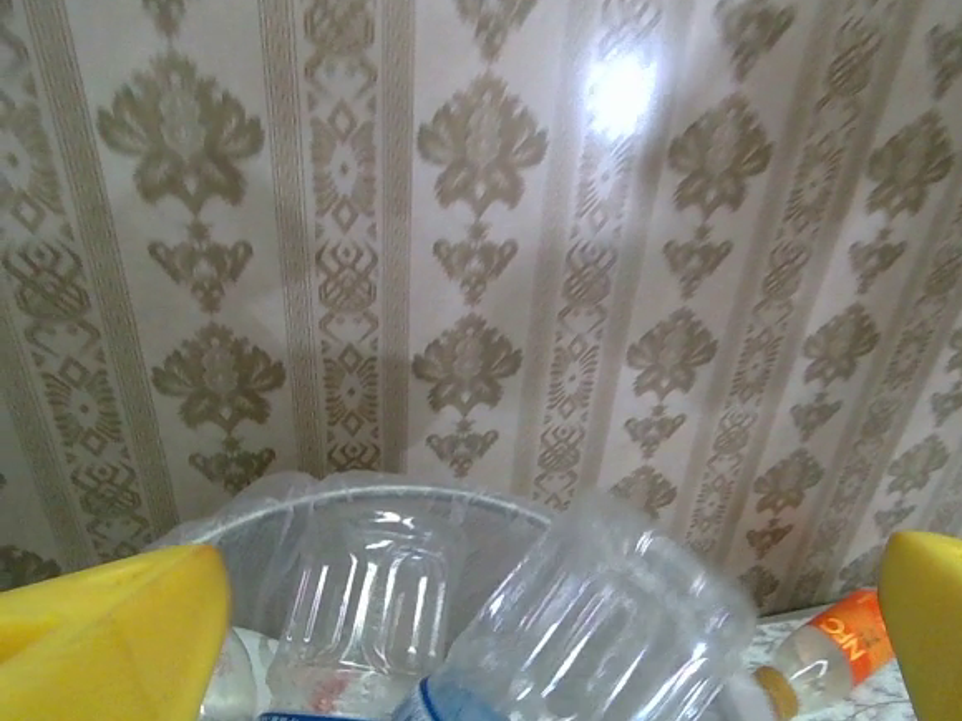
- To end up at the wallpaper, should the crushed plastic bottle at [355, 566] be nudged left or right?
a: left b: right
- b
- Starting from the wallpaper, which way in the image do you go to reach the crushed plastic bottle: up or down?
a: down b: up
- a
- Hey, if I nudge the gripper 40 cm forward, are the fingertips going to end up past the crushed plastic bottle?
a: No b: Yes
- b
- Would the fingertips undershoot the wallpaper if the gripper advanced 20 cm?
a: No b: Yes
- b
